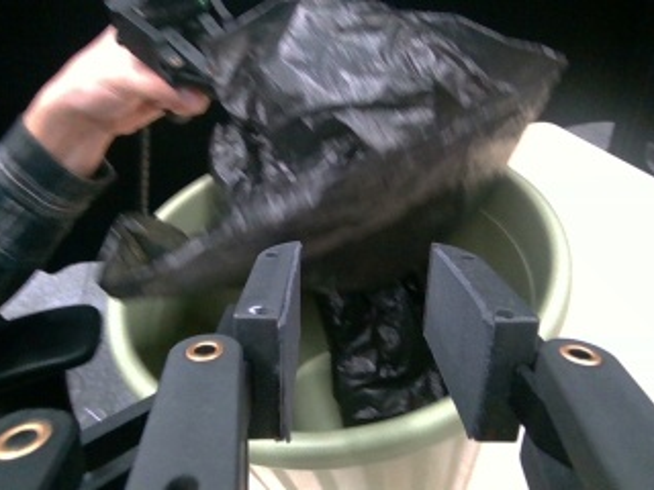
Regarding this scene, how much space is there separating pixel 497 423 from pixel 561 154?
620 millimetres

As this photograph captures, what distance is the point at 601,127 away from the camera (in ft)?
5.17

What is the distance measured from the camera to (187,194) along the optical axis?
0.894 feet

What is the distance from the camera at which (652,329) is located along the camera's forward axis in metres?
0.38

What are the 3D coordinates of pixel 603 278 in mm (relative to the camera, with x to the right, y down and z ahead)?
(265, 32, 428)

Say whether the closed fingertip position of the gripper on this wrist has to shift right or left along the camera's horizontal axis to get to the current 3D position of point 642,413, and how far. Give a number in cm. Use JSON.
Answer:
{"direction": "right", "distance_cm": 3.2}

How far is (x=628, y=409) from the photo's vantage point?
2.23 inches

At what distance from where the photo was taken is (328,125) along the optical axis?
178 millimetres

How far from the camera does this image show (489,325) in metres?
0.07

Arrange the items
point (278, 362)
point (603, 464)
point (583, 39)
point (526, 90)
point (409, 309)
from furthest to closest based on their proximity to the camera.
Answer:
point (583, 39) > point (409, 309) > point (526, 90) > point (278, 362) > point (603, 464)

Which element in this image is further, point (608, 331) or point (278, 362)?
point (608, 331)

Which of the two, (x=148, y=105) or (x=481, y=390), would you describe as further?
(x=148, y=105)

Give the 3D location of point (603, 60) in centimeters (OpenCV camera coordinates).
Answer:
(87.0, -58.2, 139.8)

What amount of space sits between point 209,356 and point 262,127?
0.480 ft

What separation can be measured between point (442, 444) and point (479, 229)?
0.492ft

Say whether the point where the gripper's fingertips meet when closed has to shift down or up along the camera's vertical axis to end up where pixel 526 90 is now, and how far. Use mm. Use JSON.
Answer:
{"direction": "up", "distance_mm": 66}

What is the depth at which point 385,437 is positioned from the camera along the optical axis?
0.480 feet

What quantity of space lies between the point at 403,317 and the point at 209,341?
21.2cm

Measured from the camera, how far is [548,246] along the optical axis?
20.2 cm

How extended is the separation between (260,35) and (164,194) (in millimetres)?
1141

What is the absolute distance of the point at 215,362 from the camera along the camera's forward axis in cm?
6.5

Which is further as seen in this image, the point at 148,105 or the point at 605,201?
the point at 605,201

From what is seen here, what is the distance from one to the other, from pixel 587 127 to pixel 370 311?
1.65 metres

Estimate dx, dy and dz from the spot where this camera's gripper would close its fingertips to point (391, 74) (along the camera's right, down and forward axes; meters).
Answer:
(0.019, -0.075, 0.065)

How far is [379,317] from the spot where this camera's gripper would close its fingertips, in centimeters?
16.8

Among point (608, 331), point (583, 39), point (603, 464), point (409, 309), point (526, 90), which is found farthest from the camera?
point (583, 39)

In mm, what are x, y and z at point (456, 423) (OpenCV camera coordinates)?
(43, 59, 147)
